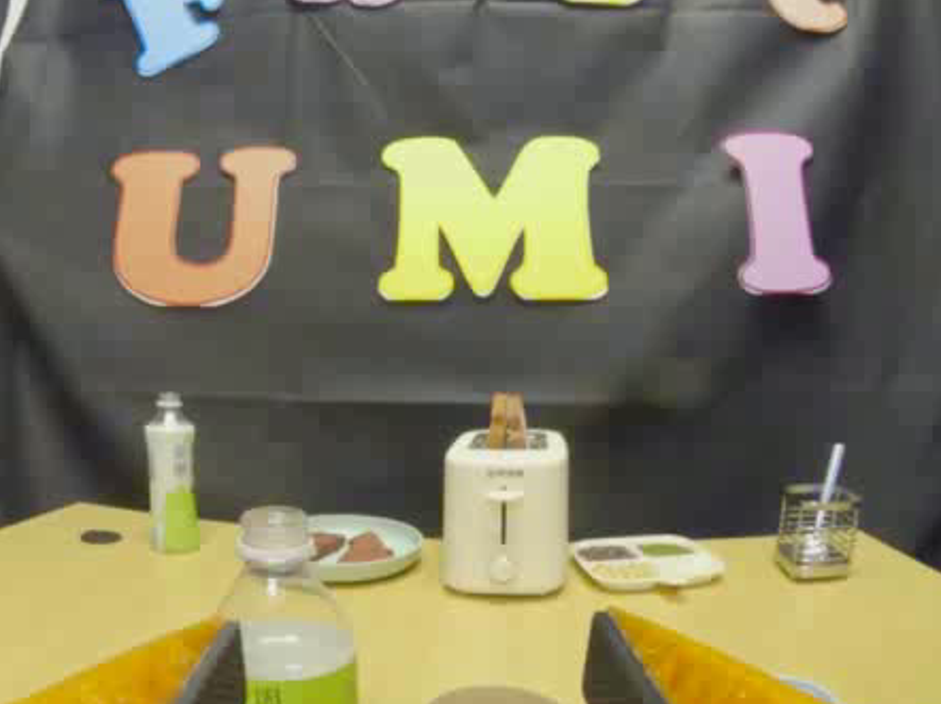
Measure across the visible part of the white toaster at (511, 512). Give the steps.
True size: about 12.3 cm
Edge pixels: (446, 512), (567, 512)
Apparent size = 567 - 446 = 121 px
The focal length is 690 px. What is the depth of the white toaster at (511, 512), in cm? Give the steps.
Distance from the camera = focal length * true size / apparent size = 690 * 12.3 / 121 = 70.1 cm
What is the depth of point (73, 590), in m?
0.590
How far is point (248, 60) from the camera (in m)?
1.089
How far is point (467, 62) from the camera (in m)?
1.066
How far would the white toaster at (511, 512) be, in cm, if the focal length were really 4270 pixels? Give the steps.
Distance from the camera = focal length * true size / apparent size = 4270 * 12.3 / 121 = 434.1 cm
